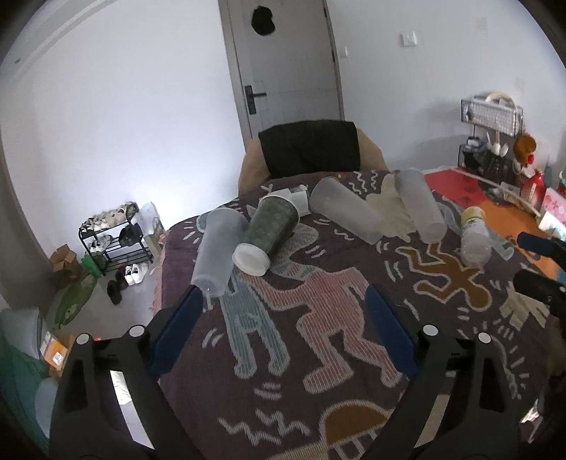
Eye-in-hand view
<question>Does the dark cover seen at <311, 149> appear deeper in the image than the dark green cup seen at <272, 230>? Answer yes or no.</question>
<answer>Yes.</answer>
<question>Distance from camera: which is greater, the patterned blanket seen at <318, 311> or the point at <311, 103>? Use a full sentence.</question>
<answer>When the patterned blanket seen at <318, 311> and the point at <311, 103> are compared by camera distance, the farther is the point at <311, 103>.</answer>
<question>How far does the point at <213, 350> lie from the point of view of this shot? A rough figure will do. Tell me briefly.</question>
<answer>The depth of the point at <213, 350> is 0.25 m.</answer>
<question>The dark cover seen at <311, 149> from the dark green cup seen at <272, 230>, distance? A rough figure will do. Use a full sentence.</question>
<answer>The dark green cup seen at <272, 230> lies at a distance from the dark cover seen at <311, 149> of about 0.38 m.</answer>
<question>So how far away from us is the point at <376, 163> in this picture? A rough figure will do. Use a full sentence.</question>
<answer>The photo places the point at <376, 163> at a depth of 0.64 m.</answer>
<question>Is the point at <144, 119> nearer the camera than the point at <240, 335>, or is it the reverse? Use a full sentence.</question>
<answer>Depth-wise, of the point at <144, 119> and the point at <240, 335>, the nearer is the point at <240, 335>.</answer>
